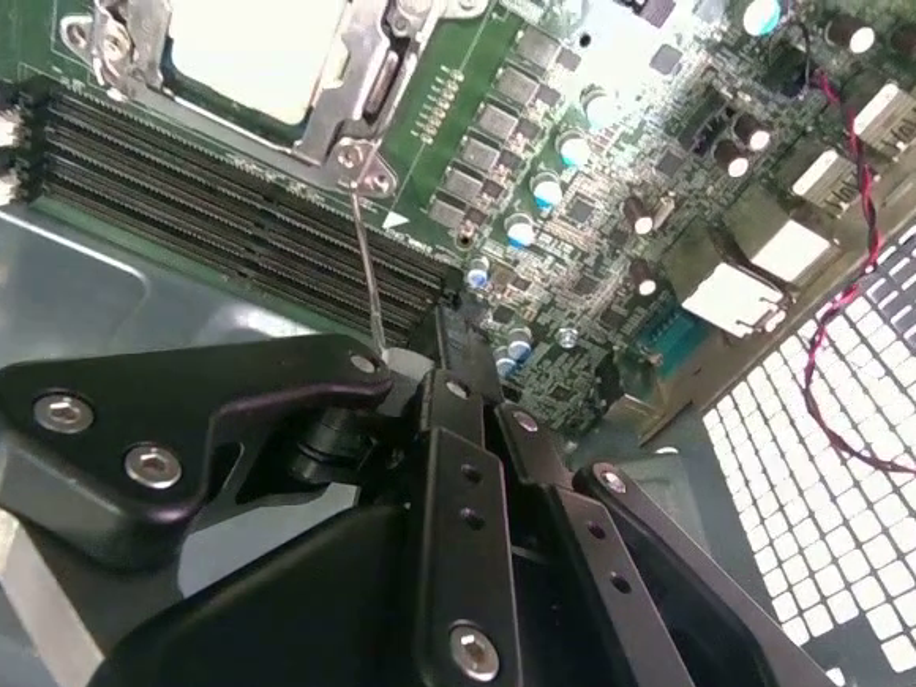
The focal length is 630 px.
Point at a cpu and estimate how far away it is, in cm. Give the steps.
Position in the image: (256, 54)
Edges: (172, 62), (322, 62)
Span in pixels = 322 - 172 = 150 px
Actual span: about 4.2 cm
Depth = focal length * actual span / span in pixels = 630 * 4.2 / 150 = 17.6 cm
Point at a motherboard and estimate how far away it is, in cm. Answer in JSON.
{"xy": [600, 207], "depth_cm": 19.6}
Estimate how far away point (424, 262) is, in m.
0.210
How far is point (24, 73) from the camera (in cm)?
18.6
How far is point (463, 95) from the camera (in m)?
0.178
